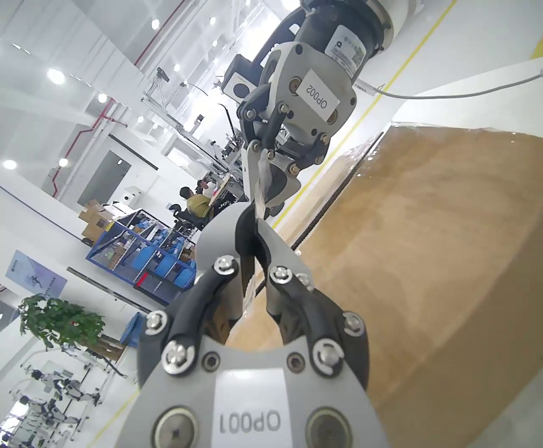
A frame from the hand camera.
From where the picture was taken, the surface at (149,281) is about 3.3 m away.
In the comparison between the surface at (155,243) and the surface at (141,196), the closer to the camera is the surface at (155,243).
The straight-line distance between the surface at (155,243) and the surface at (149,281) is 0.6 m.
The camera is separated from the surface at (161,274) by 3.3 m.
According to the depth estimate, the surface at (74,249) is 3.1 m from the camera.
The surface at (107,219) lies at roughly 3.2 m from the camera.
